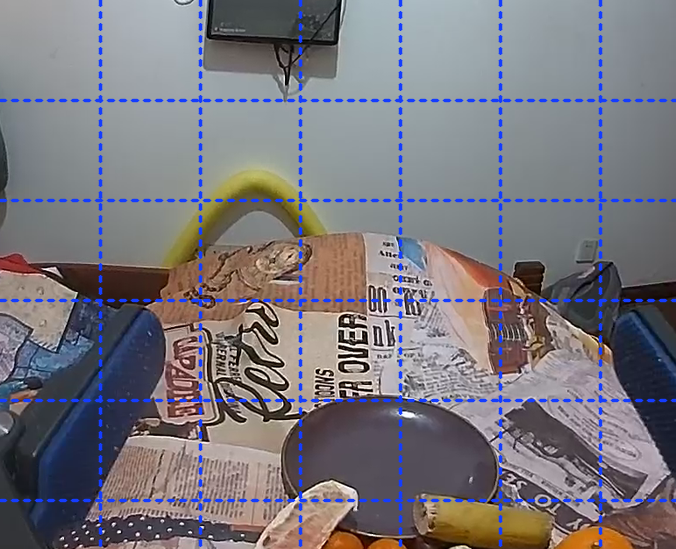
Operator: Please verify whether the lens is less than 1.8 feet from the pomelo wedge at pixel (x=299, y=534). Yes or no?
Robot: Yes.
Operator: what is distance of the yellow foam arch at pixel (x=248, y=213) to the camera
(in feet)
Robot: 5.7 feet.
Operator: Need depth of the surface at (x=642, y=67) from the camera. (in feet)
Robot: 5.6 feet.
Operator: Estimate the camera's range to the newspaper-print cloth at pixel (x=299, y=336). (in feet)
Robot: 2.5 feet.
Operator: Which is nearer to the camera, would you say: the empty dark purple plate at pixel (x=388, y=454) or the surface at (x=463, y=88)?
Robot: The empty dark purple plate at pixel (x=388, y=454).
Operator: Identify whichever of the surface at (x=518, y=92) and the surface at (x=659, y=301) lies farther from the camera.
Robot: The surface at (x=659, y=301).
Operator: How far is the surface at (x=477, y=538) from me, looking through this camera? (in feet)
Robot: 1.2 feet.
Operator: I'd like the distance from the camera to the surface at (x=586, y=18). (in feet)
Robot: 5.3 feet.
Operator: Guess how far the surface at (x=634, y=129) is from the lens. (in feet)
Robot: 5.9 feet.
